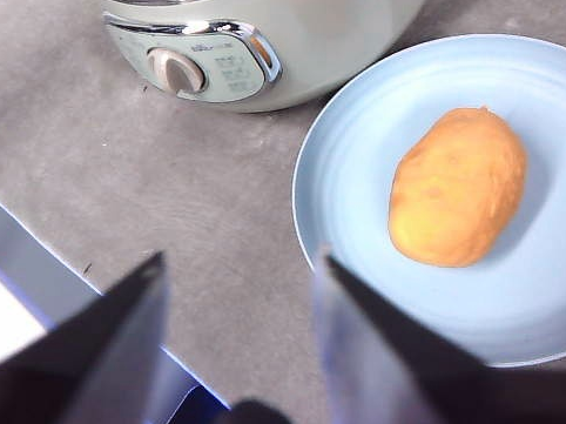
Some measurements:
Scanning the photo bottom row first and moving up, which gets encountered later, the steamer or the potato?
[A] the potato [B] the steamer

[B]

In Hebrew reading order, which of the steamer or the potato would be read first?
[A] the steamer [B] the potato

[B]

If the potato were slid straight toward the steamer, would it move left or right across the image?
[A] left [B] right

[A]

In pixel coordinates where y counts downward from the top row, which of the potato or the steamer has the larger y value?
[A] the potato [B] the steamer

[A]

